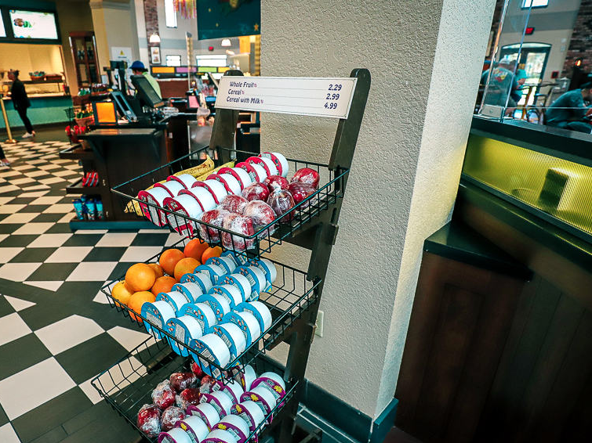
Prompt: Depth of the white price card from the viewer?
A) 1.42 metres
B) 2.88 metres
Response: A)

Prompt: What distance separates point (292, 105) from the camera?
A) 6.14 metres
B) 1.41 metres
C) 2.94 metres
D) 12.80 metres
Response: B)

Prompt: How far back from the lens is point (412, 184)?
A) 0.97 metres
B) 1.53 metres
C) 2.42 metres
Response: B)

Prompt: please estimate depth for point (379, 185)
A) 2.38 metres
B) 1.59 metres
C) 0.71 metres
D) 1.07 metres
Response: B)

Prompt: How far away from the viewer does point (512, 146) sit?
A) 1.11 metres
B) 1.66 metres
C) 0.74 metres
D) 2.48 metres
Response: B)

Prompt: Roughly how far is point (412, 184) from the white price card at (288, 95) in the actual scene?
A) 0.17 metres
B) 0.87 metres
C) 0.30 metres
D) 0.51 metres
Response: D)

